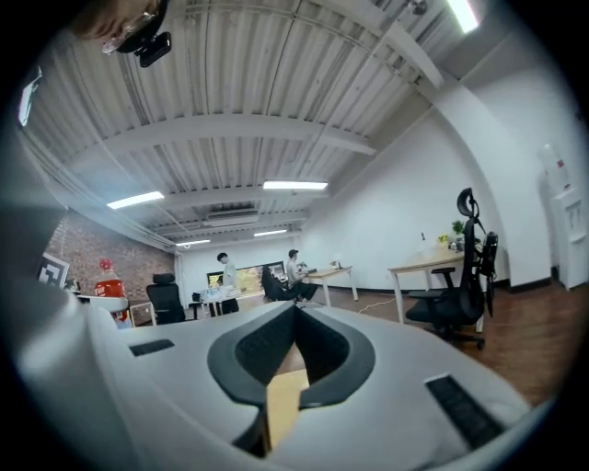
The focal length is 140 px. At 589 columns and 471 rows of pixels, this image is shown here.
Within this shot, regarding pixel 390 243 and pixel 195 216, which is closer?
pixel 390 243

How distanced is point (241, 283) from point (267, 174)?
167.29 inches

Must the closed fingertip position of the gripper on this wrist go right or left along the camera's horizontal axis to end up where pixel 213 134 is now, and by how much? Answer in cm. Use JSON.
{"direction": "left", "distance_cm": 92.2}

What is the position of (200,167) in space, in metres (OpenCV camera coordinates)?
(-1.639, -1.182, 2.060)

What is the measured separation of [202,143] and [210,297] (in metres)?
2.305

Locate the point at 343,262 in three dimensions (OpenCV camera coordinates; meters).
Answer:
(1.360, 0.749, 3.636)

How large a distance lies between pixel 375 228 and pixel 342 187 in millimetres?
1246

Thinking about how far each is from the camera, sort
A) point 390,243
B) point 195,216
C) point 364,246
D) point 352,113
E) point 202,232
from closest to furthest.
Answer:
1. point 352,113
2. point 390,243
3. point 364,246
4. point 195,216
5. point 202,232

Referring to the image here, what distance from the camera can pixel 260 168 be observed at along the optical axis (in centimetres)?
253.0

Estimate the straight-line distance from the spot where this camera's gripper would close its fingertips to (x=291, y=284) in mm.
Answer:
2946

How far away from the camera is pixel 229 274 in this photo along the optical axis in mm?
2790

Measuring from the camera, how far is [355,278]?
327.9 centimetres

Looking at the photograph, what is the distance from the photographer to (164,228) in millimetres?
3614

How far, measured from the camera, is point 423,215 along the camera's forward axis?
165.0 cm

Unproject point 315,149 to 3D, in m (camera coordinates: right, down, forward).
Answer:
(0.394, -1.556, 2.300)

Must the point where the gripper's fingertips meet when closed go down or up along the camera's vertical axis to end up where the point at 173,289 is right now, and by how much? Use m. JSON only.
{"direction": "down", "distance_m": 0.705}

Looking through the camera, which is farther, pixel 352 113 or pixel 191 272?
pixel 191 272

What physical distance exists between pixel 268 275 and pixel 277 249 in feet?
10.120

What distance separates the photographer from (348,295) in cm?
312.2

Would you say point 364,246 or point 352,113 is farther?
point 364,246

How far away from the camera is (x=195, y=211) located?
3396 mm

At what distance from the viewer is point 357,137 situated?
1.965 meters

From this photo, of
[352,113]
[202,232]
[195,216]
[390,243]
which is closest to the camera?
[352,113]

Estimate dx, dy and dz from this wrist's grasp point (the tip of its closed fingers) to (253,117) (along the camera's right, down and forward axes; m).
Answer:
(-0.484, -1.505, 1.286)

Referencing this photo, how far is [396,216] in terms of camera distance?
211.4cm

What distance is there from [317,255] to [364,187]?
286.6 cm

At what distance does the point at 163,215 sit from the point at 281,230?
12.905 ft
